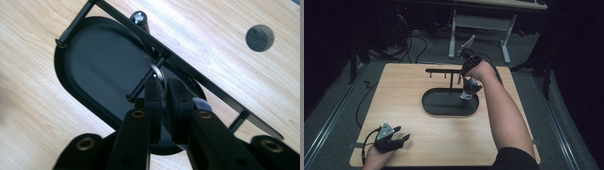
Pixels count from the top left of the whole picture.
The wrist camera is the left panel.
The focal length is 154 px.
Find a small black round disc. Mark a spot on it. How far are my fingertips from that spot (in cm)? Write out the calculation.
Where the fingertips would meet: pixel (161, 93), depth: about 11.2 cm
Small black round disc: pixel (260, 38), depth: about 27.9 cm
Forward = object depth - fingertip depth = 27.9 - 11.2 = 16.7 cm
Right of the fingertips: about 19.3 cm
Down from the fingertips: about -9.1 cm
Straight-line distance = sqrt(forward^2 + right^2 + down^2) = sqrt(16.7^2 + 19.3^2 + (-9.1)^2) = 27.1 cm
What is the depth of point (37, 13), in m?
0.308
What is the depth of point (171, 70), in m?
0.283
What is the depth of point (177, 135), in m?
0.080
